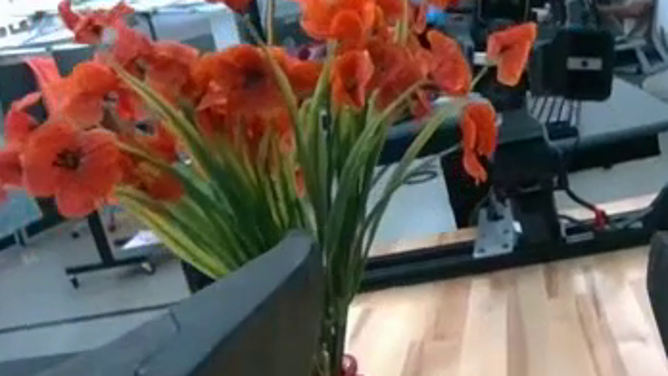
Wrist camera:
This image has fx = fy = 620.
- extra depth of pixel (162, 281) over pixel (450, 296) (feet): 10.9
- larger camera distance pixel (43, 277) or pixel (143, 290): pixel (43, 277)
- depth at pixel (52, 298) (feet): 14.1
